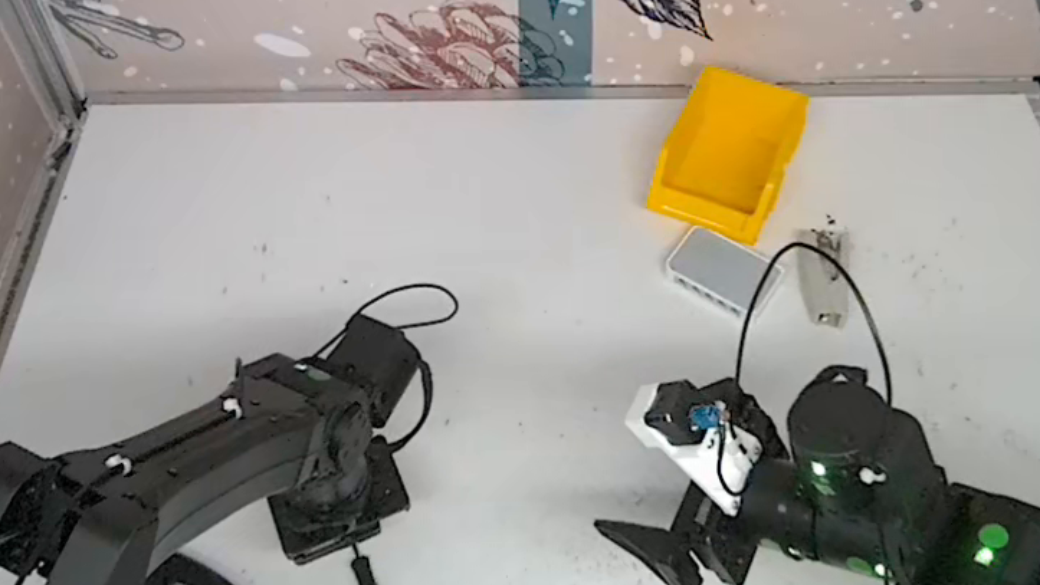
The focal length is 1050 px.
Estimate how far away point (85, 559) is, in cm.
45.4
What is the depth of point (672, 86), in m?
1.26
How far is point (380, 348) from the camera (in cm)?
75.7
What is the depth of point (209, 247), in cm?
110.7
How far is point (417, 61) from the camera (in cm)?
124.3
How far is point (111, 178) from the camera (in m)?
1.18
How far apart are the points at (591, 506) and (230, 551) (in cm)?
31.2
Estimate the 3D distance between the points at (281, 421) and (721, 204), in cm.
59.8
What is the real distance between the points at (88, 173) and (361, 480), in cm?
60.4
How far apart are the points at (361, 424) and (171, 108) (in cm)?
68.9
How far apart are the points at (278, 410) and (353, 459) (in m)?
0.10
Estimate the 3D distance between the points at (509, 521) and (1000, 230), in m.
0.61
